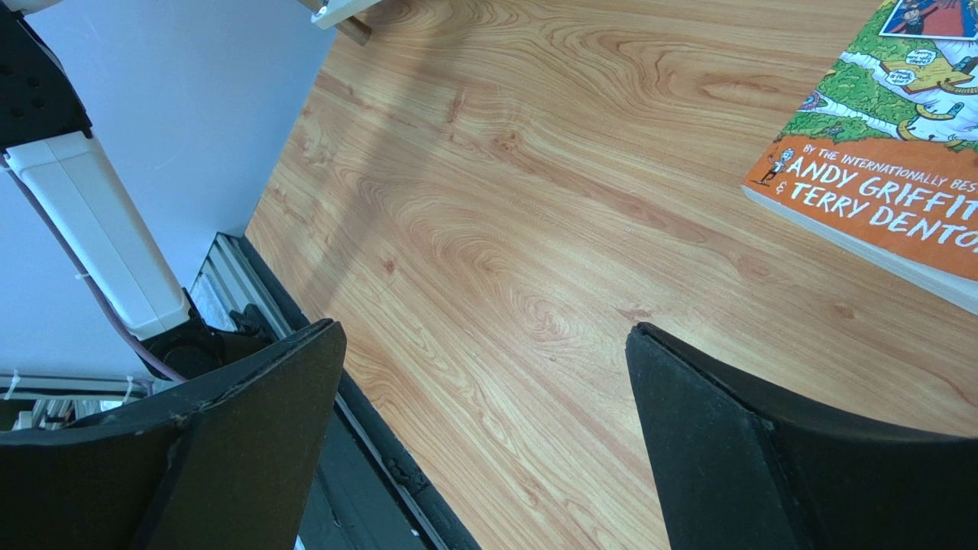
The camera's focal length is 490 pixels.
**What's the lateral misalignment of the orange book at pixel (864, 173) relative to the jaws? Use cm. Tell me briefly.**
From here, 18.4 centimeters to the right.

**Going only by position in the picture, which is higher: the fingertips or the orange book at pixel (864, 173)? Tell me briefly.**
The orange book at pixel (864, 173) is higher in the picture.

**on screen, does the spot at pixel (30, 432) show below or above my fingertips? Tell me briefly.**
In the camera image, the spot at pixel (30, 432) is below the fingertips.

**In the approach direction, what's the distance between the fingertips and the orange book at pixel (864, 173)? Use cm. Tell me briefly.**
Close to 10.5 centimeters.

